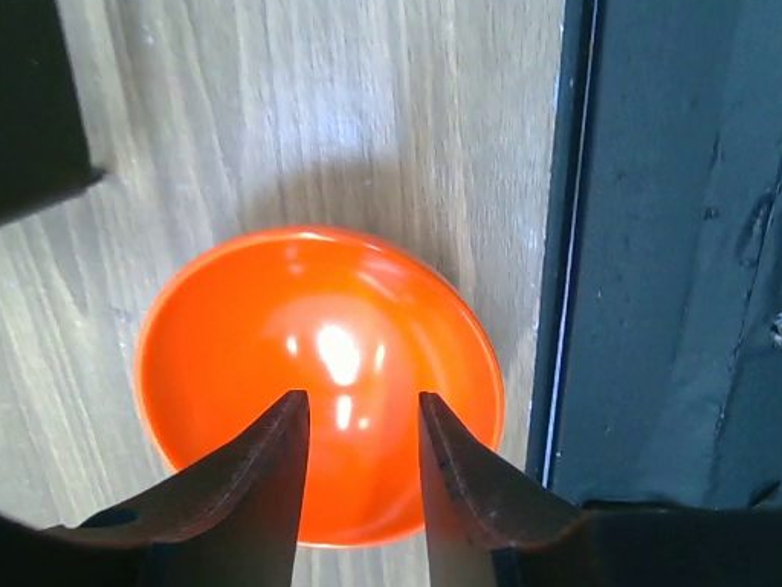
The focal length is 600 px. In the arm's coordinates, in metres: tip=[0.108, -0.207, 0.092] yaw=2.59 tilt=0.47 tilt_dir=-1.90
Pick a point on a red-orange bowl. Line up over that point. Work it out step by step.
Red-orange bowl: pixel (324, 312)
Going straight down, the gripper lands at: (388, 312)
Gap right in the image: about -0.023 m
Gap up in the image: about -0.001 m
Image right, in the arm's axes = (cos(yaw), sin(yaw)) = (cos(2.59), sin(2.59)) = (-0.852, 0.524)
Image up, in the arm's axes = (-sin(yaw), cos(yaw)) = (-0.524, -0.852)
Move = gap right * image right + gap up * image up = -0.023 * (-0.852, 0.524) + (-0.001) * (-0.524, -0.852) = (0.020, -0.011) m
Target = tip + move = (0.108, -0.207) + (0.020, -0.011) = (0.128, -0.218) m
Distance to move = sqrt(0.020^2 + (-0.011)^2) = 0.023 m
Lined up before moving (within 0.02 m)? 0.023 >= 0.02, so no
